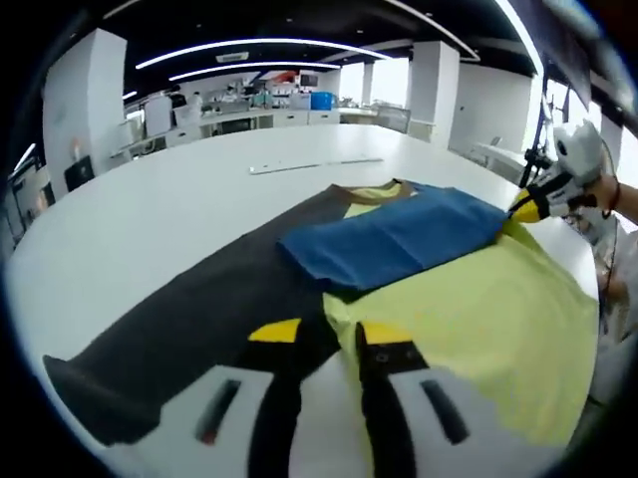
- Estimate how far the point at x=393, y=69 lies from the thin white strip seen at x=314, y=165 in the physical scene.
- About 6.222 m apart.
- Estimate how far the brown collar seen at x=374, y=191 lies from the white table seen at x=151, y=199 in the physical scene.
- About 0.391 m apart.
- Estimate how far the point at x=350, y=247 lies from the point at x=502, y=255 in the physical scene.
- About 0.200 m apart.
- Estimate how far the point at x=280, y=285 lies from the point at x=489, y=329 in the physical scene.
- About 0.177 m apart.
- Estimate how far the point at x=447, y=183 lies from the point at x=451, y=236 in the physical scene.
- About 0.223 m apart.
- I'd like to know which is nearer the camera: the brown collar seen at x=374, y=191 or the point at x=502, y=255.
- The closer one is the point at x=502, y=255.
